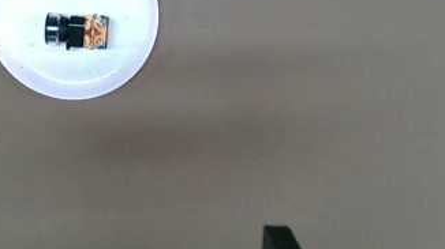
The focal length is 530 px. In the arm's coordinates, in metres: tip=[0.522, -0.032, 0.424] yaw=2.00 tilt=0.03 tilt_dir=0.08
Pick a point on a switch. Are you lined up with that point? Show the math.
Switch: at (71, 30)
Where the gripper would land: (136, 46)
Gap right in the picture ≈ -0.067 m
Gap up in the picture ≈ 0.021 m
Picture right, in the arm's axes = (cos(yaw), sin(yaw)) = (cos(2.00), sin(2.00)) = (-0.416, 0.909)
Picture up, in the arm's axes = (-sin(yaw), cos(yaw)) = (-0.909, -0.416)
Move = gap right × picture right + gap up × picture up = -0.067 × (-0.416, 0.909) + 0.021 × (-0.909, -0.416) = (0.009, -0.070) m
New position = tip + move = (0.522, -0.032) + (0.009, -0.070) = (0.531, -0.102) m
Distance to move = √(0.009² + (-0.070)²) = 0.071 m
Lined up (within 0.02 m)? 0.071 ≥ 0.02, so no
